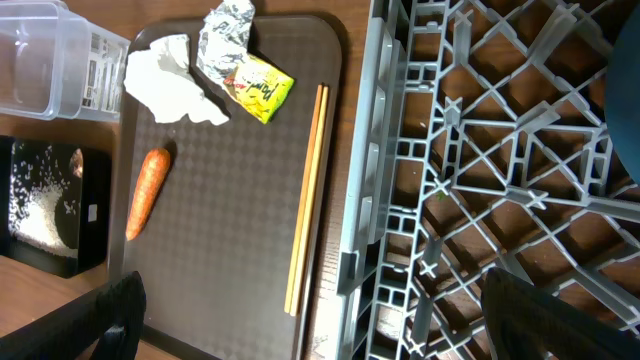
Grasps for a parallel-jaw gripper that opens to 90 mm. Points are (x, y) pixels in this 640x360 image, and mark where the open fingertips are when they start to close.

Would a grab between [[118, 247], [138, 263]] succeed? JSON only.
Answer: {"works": false, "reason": "misses"}

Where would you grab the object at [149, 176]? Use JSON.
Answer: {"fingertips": [[133, 184], [171, 201]]}

